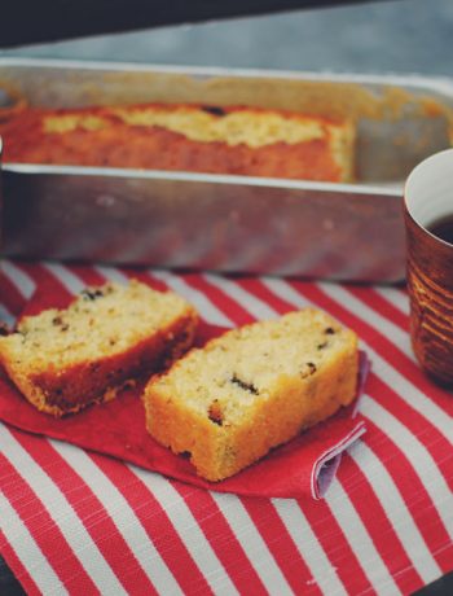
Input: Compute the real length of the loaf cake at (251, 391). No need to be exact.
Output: 9 cm
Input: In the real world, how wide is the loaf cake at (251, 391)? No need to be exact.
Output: 5 cm
